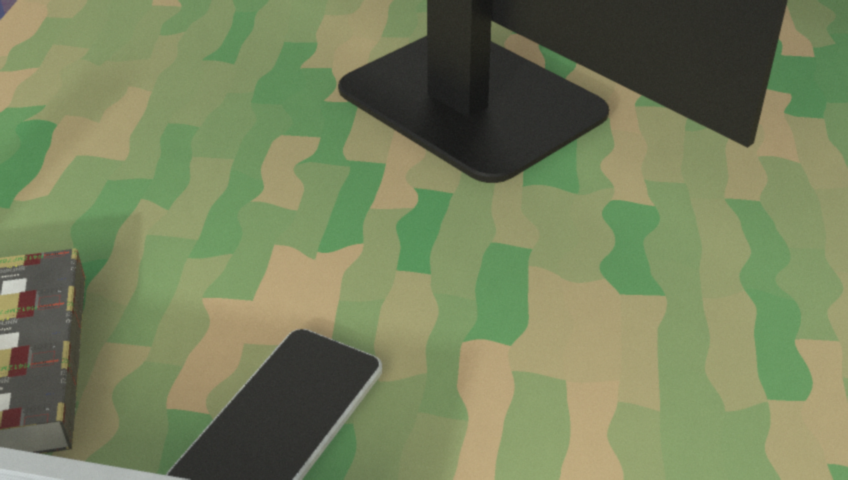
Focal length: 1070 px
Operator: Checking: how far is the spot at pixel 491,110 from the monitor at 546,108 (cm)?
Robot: About 5.1 centimeters.
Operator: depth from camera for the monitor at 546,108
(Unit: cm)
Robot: About 97.9 centimeters.
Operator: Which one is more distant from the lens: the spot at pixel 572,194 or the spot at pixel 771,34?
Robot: The spot at pixel 572,194.
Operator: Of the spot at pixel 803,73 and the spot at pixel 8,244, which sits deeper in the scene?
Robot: The spot at pixel 803,73.
